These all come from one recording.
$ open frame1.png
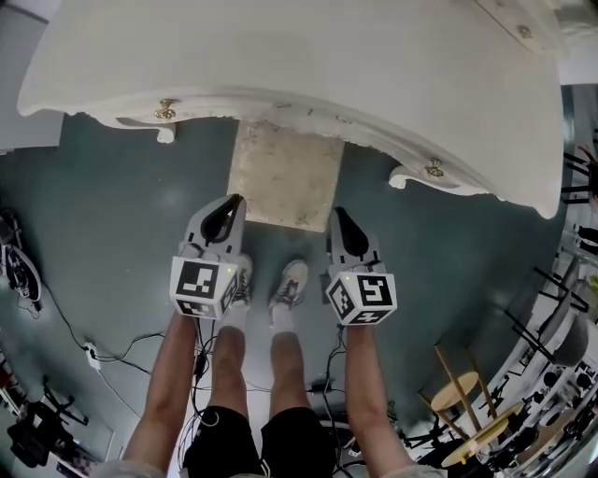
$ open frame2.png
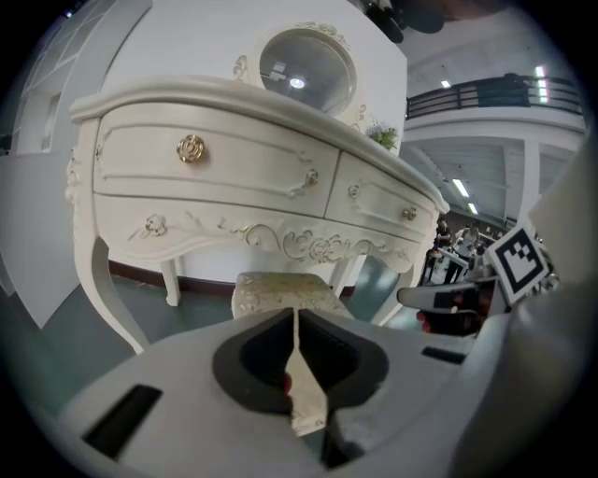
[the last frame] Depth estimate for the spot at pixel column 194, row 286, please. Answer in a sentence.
From the lens, the spot at pixel column 194, row 286 is about 66.8 centimeters away.

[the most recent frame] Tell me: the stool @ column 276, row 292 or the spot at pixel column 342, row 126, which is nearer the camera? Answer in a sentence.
Of the two, the stool @ column 276, row 292 and the spot at pixel column 342, row 126, the one nearest the camera is the spot at pixel column 342, row 126.

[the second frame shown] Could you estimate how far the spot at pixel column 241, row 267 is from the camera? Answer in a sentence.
Seen from the camera, the spot at pixel column 241, row 267 lies at a depth of 71.4 centimeters.

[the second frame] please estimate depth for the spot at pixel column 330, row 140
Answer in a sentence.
The spot at pixel column 330, row 140 appears at a camera distance of 18.3 centimeters.

